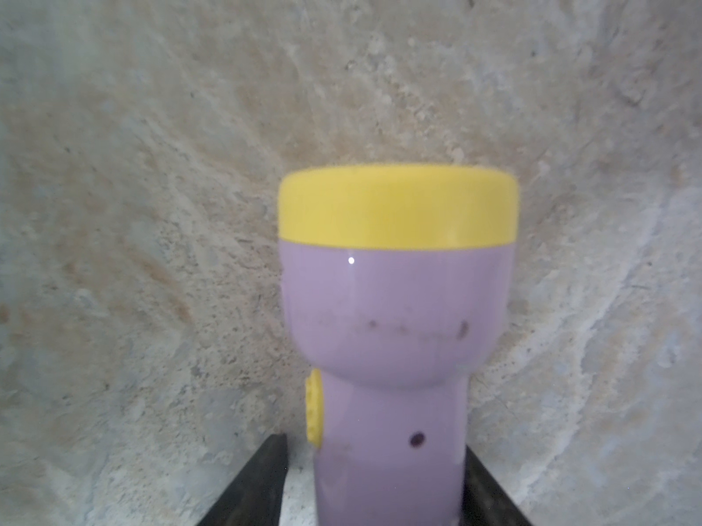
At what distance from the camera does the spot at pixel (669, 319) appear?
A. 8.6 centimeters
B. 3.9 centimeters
A. 8.6 centimeters
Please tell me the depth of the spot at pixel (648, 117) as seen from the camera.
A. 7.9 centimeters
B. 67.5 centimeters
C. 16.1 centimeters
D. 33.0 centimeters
A. 7.9 centimeters
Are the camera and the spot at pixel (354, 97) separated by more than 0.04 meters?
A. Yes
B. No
A. Yes
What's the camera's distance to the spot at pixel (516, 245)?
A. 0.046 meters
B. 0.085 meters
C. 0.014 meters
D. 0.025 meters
B. 0.085 meters
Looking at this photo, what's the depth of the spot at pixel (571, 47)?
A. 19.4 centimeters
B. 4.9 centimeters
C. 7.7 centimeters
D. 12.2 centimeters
C. 7.7 centimeters
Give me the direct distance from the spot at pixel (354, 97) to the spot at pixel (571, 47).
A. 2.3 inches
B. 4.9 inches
A. 2.3 inches
